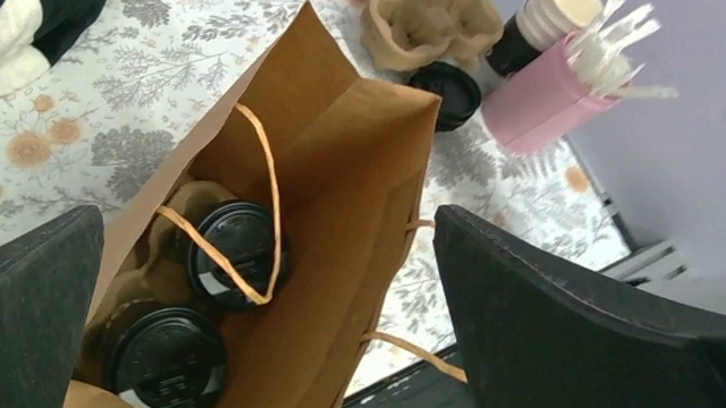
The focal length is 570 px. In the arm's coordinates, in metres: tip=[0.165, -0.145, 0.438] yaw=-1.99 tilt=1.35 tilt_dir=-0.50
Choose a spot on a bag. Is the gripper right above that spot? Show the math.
Bag: at (349, 124)
Going straight down, the gripper lands at: (135, 340)
Gap right in the image: about 0.119 m
Gap up in the image: about 0.136 m
Image right, in the arm's axes = (cos(yaw), sin(yaw)) = (cos(-1.99), sin(-1.99)) = (-0.407, -0.913)
Image up, in the arm's axes = (-sin(yaw), cos(yaw)) = (0.913, -0.407)
Move = gap right * image right + gap up * image up = 0.119 * (-0.407, -0.913) + 0.136 * (0.913, -0.407) = (0.076, -0.164) m
Target = tip + move = (0.165, -0.145) + (0.076, -0.164) = (0.241, -0.309) m
Length of the move = sqrt(0.076^2 + (-0.164)^2) = 0.181 m
Lined up (within 0.02 m)? 0.181 >= 0.02, so no
